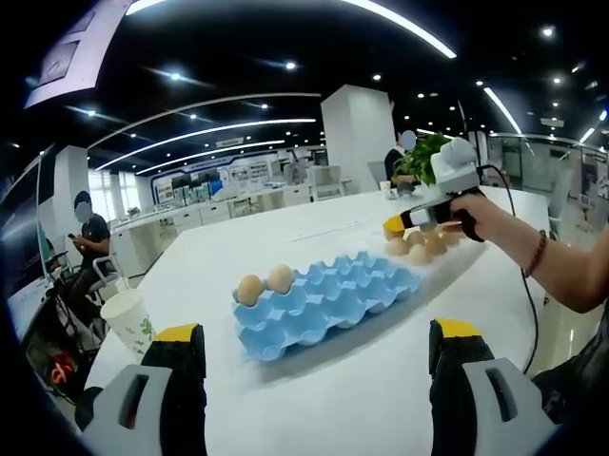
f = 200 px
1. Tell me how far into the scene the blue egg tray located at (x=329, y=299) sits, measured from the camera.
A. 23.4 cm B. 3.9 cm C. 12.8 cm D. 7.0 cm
A
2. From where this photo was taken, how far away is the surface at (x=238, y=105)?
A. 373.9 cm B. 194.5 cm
A
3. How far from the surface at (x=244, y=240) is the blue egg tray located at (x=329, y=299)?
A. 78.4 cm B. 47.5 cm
B
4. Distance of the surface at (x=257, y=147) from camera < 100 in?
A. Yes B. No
B
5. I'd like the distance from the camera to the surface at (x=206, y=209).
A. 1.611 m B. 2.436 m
B
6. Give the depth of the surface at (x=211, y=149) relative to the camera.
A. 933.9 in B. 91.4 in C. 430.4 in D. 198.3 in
D
